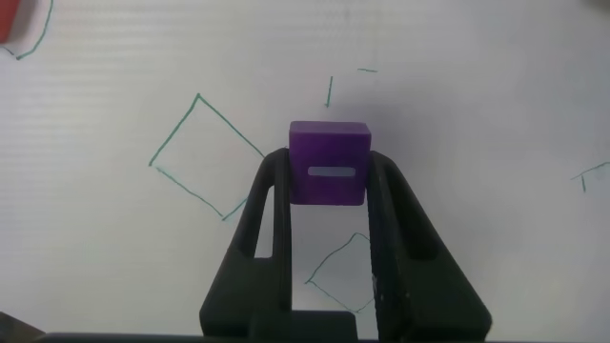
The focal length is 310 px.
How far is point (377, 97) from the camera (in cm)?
14.3
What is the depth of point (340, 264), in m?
0.189
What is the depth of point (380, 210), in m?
0.096
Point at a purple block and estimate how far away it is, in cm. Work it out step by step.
Position in the image: (329, 147)
Endpoints: (290, 162), (367, 164)
Apparent size = sqrt((367 - 290)**2 + (164 - 162)**2) = 77 px
Actual size ~ 2.9 cm
Depth = focal length * actual size / apparent size = 310 * 2.9 / 77 = 11.7 cm
